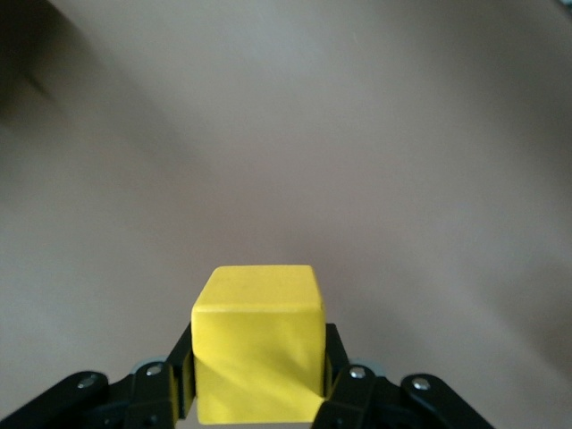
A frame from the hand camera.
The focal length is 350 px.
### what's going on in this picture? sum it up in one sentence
a black gripper is holding a yellow block between its two fingers, with a plain, blurry greyish surface behind it.

### So how far away from us is the block at (259, 353) in this picture? Tell me briefly.
About 5.1 inches.

### Please tell me the depth of pixel (347, 358) as seen from the camera. Tell me briefly.
Approximately 4.9 inches.

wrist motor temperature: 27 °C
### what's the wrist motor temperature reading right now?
27 °c

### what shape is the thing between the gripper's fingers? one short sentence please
it's shaped like a cube or box with slightly rounded edges.

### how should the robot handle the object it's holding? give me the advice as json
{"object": "yellow block", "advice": "keep a steady, gentle grip on both sides and lower it onto a flat surface before opening the fingers"}

